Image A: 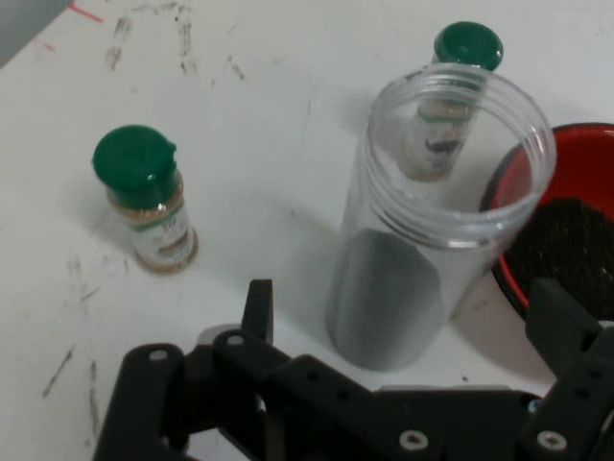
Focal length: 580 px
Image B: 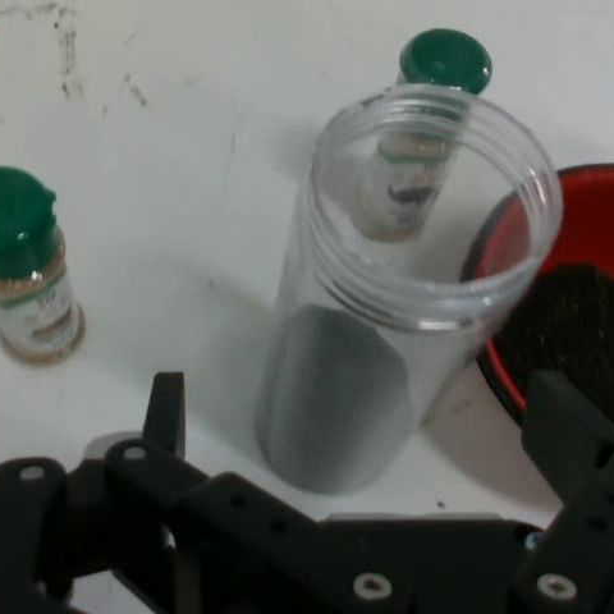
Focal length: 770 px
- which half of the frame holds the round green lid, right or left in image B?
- Right.
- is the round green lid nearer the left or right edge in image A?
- Right.
